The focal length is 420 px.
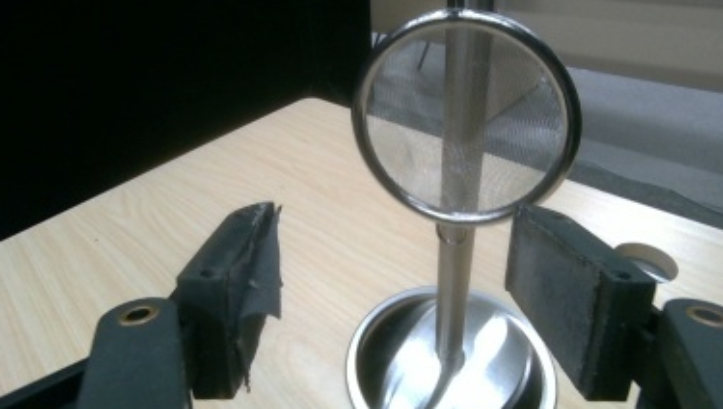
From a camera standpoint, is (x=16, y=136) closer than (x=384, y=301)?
No

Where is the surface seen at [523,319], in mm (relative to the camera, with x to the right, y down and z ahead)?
(124, 88, 322)

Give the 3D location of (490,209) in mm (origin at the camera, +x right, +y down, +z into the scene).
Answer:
(55, 2, 179)

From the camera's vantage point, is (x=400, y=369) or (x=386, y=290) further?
(x=386, y=290)

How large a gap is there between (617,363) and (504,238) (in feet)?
1.12

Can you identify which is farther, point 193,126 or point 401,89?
point 193,126

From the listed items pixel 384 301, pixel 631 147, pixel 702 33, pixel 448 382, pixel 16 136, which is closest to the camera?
pixel 448 382

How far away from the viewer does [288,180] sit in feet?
1.65

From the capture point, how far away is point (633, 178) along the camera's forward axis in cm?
142.0

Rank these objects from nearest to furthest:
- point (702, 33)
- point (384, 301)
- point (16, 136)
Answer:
point (384, 301), point (16, 136), point (702, 33)

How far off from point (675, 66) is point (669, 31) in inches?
3.97

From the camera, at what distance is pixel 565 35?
135.0cm

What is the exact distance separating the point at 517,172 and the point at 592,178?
4.835 ft

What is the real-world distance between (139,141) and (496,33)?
1.20 m

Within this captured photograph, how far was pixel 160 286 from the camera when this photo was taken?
388 mm

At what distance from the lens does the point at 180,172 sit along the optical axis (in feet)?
1.77

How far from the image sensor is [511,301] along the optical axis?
34.2cm

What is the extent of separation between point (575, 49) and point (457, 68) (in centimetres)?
143.1

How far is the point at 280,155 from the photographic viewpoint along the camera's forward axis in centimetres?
54.8

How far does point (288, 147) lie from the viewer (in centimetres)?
56.4

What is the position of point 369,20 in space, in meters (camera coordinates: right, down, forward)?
(0.024, -0.591, 1.338)

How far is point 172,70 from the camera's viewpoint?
1142mm

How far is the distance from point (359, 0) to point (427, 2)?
323 mm
